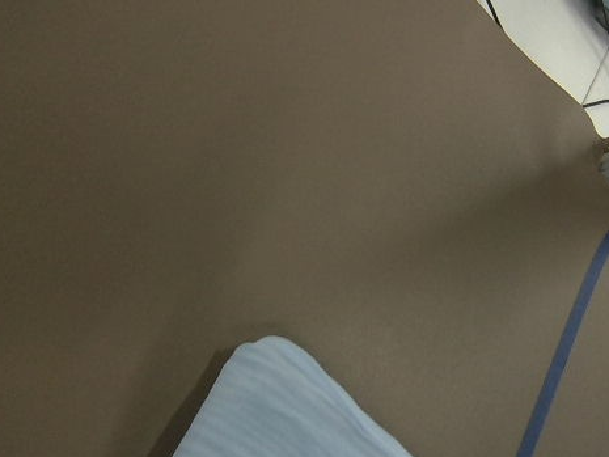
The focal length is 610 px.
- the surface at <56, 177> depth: 245 mm
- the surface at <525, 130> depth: 387 mm
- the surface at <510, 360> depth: 328 mm
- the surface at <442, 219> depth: 333 mm
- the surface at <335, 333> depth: 283 mm
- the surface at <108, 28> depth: 274 mm
